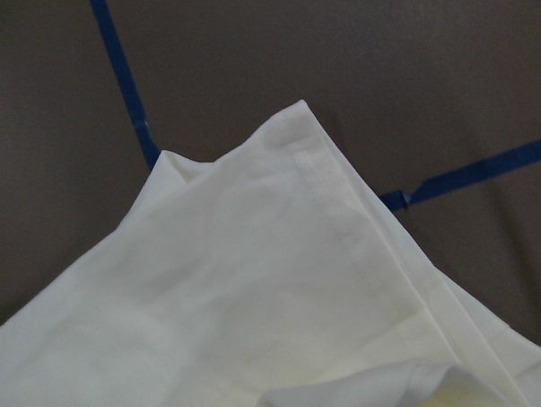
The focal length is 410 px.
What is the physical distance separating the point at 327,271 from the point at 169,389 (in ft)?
0.36

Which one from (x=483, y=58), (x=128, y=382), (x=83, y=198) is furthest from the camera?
(x=83, y=198)

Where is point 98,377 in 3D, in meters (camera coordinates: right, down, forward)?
(-0.099, 0.100, 0.236)

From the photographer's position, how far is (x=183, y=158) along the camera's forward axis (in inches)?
9.32

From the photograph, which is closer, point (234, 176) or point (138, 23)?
point (234, 176)

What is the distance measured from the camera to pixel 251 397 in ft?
0.74

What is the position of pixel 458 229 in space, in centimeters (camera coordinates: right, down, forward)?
(9.6, 1.3, 21.2)

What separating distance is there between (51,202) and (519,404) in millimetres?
284

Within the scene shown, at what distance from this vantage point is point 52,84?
0.855 feet

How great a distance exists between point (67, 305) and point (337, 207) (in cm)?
16.3

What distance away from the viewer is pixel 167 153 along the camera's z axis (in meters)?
0.24

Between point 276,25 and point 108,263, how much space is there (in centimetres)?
16.3

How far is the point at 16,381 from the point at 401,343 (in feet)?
0.73

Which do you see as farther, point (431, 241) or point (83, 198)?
point (83, 198)

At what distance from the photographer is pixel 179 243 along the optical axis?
0.23 m

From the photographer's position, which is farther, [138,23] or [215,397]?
[138,23]

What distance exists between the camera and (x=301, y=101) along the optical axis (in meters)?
0.22

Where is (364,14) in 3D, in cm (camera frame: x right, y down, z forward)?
(5.0, -10.0, 22.2)

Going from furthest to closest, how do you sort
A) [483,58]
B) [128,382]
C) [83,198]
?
[83,198]
[128,382]
[483,58]

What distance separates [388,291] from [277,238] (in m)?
0.06

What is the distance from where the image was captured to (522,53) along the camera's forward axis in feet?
0.68

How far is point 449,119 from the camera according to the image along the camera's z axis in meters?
0.21

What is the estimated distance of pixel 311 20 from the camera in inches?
8.95
